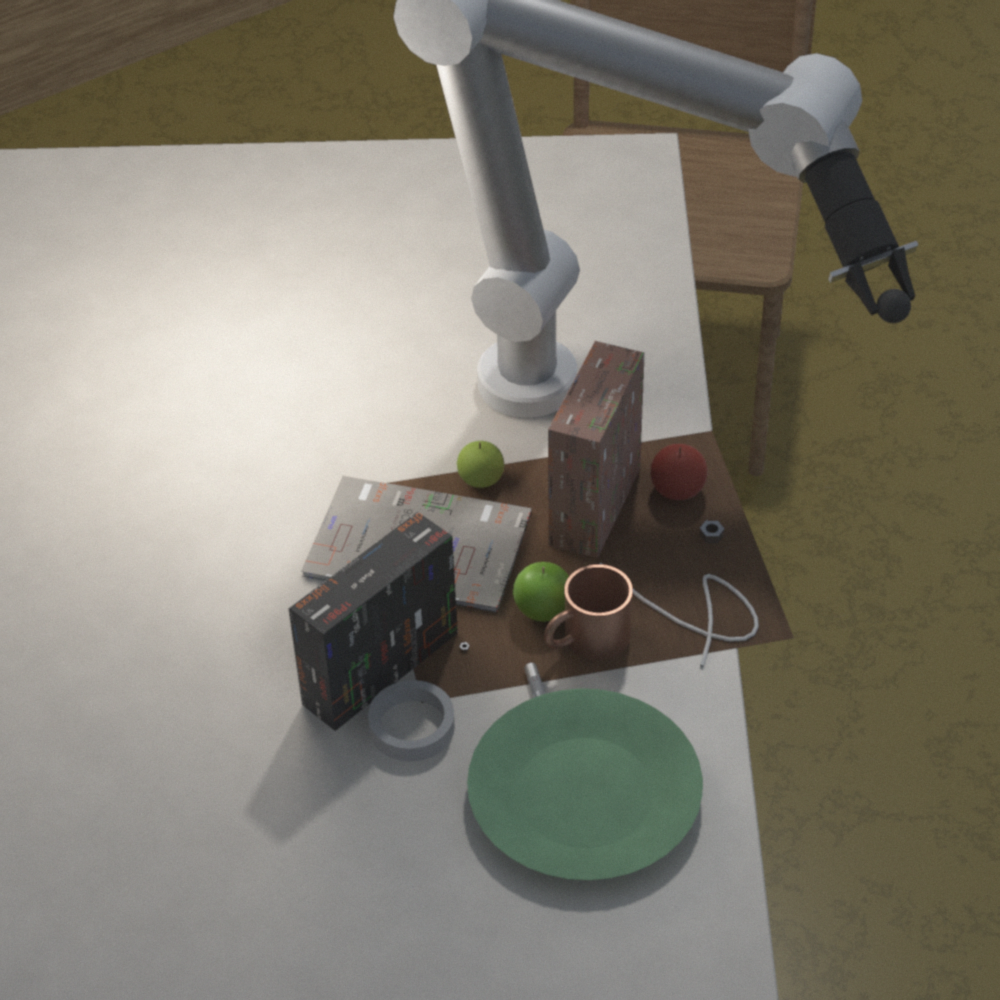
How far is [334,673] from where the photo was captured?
2.358 meters

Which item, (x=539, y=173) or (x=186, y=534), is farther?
(x=539, y=173)

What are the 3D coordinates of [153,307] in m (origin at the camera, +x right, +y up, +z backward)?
(-0.482, 0.268, -2.946)

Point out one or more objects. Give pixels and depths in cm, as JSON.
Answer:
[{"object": "mug", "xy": [595, 613], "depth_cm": 243.3}, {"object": "nut", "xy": [711, 536], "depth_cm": 260.5}]

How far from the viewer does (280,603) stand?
2561mm

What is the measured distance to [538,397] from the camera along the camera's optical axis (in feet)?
9.030

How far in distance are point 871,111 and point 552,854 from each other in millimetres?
2753

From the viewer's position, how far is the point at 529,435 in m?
2.753

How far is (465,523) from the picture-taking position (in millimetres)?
2634

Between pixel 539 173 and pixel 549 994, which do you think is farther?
pixel 539 173

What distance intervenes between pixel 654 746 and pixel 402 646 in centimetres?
31.1

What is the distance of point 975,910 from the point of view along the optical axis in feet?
10.545

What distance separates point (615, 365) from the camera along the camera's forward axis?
254.7cm

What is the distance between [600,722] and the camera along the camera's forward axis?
2412 mm

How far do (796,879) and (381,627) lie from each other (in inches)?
45.06

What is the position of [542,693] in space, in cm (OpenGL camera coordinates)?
(4.9, -22.3, -243.8)

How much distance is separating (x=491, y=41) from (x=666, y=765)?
2.783 feet

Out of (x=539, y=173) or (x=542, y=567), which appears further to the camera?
(x=539, y=173)
